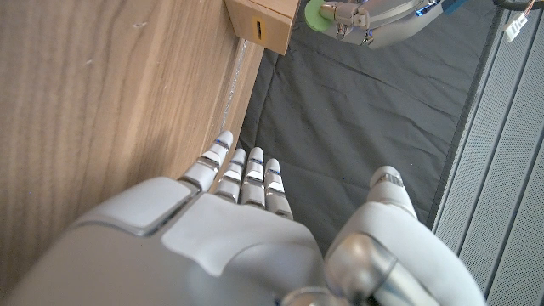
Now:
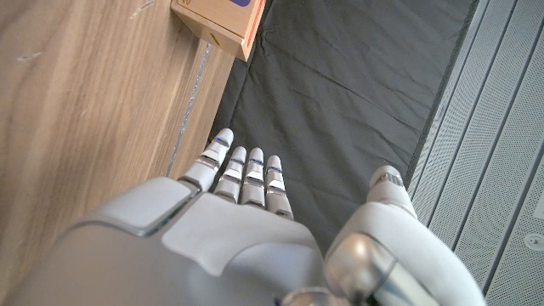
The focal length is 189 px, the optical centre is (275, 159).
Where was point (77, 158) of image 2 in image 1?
[158, 132]
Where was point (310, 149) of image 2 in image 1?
[339, 142]
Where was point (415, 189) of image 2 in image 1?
[450, 184]
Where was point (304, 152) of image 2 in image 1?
[333, 146]
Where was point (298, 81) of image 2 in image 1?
[324, 74]
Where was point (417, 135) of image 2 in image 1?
[454, 122]
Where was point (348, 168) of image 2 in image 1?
[380, 160]
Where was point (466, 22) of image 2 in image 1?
out of view
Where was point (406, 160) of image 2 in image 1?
[444, 149]
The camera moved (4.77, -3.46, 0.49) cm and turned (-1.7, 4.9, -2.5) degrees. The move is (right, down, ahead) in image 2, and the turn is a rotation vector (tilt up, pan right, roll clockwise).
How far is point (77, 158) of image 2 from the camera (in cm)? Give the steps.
Match in image 1: (158, 132)
Lens distortion: small
Corrected for the turn = (158, 132) rotated by (1.7, -4.9, 2.5) degrees = (135, 119)
Parallax in x = 135 − 77 = 58 px
Pixels from centre = 135 − 275 = -140 px
Depth = (focal length × move right − pixels from centre × move ahead) / parallax = (189 × 4.77 − (-140) × 0.49) / 58 = (901.53 − (-68.6)) / 58 = 970.13 / 58 = 16.7 cm
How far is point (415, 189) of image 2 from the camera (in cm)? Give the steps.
Match in image 1: (450, 184)
Lens distortion: small
Corrected for the turn = (450, 184) rotated by (1.7, -4.9, 2.5) degrees = (421, 183)
Parallax in x = 421 − 415 = 6 px, too small to triangulate
Depth by eye ≈ 132.8 cm
